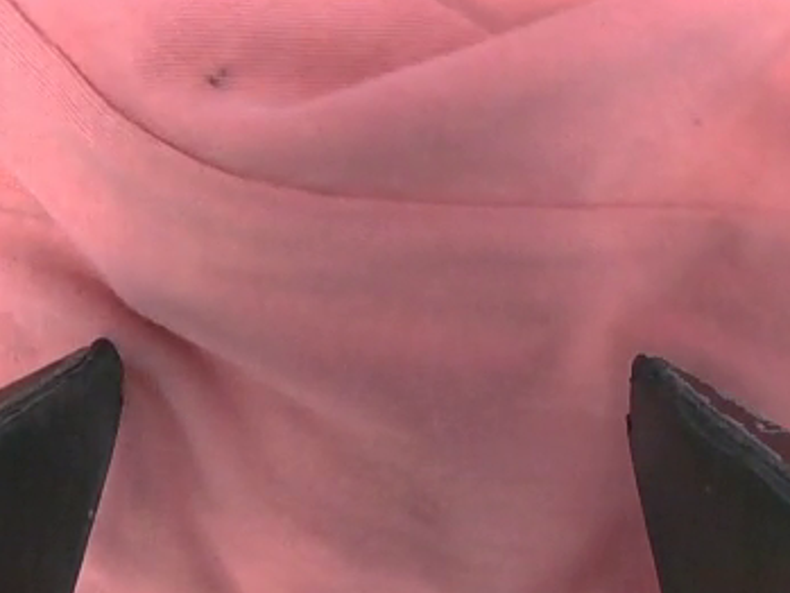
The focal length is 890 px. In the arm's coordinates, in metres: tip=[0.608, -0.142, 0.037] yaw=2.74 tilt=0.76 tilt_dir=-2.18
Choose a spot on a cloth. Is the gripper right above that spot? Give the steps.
Cloth: at (422, 78)
Spot straight below the gripper: (366, 362)
Gap right in the picture ≈ 0.009 m
Gap up in the picture ≈ 0.048 m
Picture right, in the arm's axes = (cos(yaw), sin(yaw)) = (cos(2.74), sin(2.74)) = (-0.920, 0.391)
Picture up, in the arm's axes = (-sin(yaw), cos(yaw)) = (-0.391, -0.920)
Move = gap right × picture right + gap up × picture up = 0.009 × (-0.920, 0.391) + 0.048 × (-0.391, -0.920) = (-0.027, -0.041) m
New position = tip + move = (0.608, -0.142) + (-0.027, -0.041) = (0.581, -0.183) m
Distance to move = √((-0.027)² + (-0.041)²) = 0.049 m
Lined up (within 0.02 m)? 0.049 ≥ 0.02, so no
